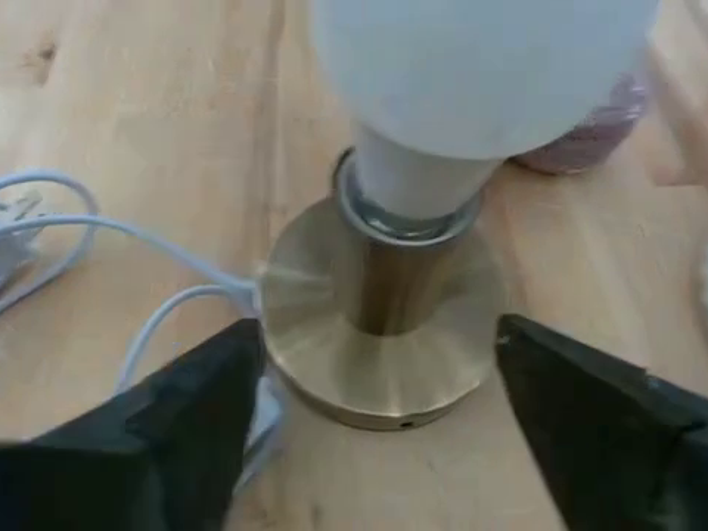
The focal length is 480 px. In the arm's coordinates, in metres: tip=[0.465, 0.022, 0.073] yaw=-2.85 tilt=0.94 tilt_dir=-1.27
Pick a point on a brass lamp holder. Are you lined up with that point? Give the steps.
Brass lamp holder: pixel (385, 297)
Where the gripper would land, going straight down: (372, 412)
Error right in the picture ≈ 0.003 m
Error up in the picture ≈ 0.023 m
Picture right, in the arm's axes = (cos(yaw), sin(yaw)) = (cos(-2.85), sin(-2.85)) = (-0.958, -0.287)
Picture up, in the arm's axes = (-sin(yaw), cos(yaw)) = (0.287, -0.958)
Move = error right * picture right + error up * picture up = 0.003 * (-0.958, -0.287) + 0.023 * (0.287, -0.958) = (0.004, -0.023) m
Goal = tip + move = (0.465, 0.022) + (0.004, -0.023) = (0.469, -0.001) m
Distance to move = sqrt(0.004^2 + (-0.023)^2) = 0.023 m
Lined up (within 0.02 m)? 0.023 >= 0.02, so no
